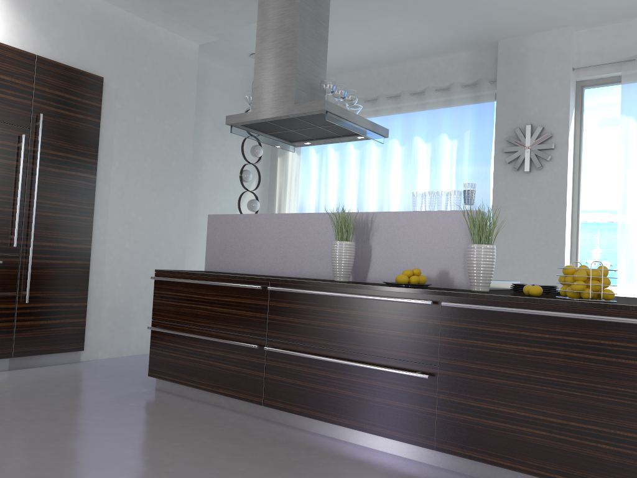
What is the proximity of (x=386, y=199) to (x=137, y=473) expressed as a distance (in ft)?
16.2

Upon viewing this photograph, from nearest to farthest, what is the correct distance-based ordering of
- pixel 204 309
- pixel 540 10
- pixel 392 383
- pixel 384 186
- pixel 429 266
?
1. pixel 392 383
2. pixel 429 266
3. pixel 204 309
4. pixel 540 10
5. pixel 384 186

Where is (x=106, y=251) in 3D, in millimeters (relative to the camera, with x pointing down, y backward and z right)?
(110, -4992, -1917)

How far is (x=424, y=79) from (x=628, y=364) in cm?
512

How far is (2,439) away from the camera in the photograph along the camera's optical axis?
108 inches

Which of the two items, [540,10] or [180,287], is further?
[540,10]

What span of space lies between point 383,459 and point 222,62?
19.0 ft

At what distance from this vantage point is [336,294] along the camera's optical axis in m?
2.97

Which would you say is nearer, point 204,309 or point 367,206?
point 204,309

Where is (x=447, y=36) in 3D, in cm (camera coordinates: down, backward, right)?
(-220, -600, 140)

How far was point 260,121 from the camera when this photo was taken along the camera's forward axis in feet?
13.9

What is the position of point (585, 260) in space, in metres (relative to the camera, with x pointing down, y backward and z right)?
(0.22, -5.62, 2.72)

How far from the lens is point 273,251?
155 inches

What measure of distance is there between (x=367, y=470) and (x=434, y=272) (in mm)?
1170

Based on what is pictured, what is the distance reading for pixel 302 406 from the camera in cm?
312

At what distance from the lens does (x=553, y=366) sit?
7.72 feet

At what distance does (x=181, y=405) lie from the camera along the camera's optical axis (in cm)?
355

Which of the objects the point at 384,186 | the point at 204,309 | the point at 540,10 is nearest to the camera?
the point at 204,309

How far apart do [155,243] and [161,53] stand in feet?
6.14

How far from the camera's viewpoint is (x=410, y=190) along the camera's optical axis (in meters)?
6.63

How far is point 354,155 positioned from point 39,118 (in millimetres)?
3800

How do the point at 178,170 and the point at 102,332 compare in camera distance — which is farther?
the point at 178,170

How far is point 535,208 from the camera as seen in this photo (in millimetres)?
5678
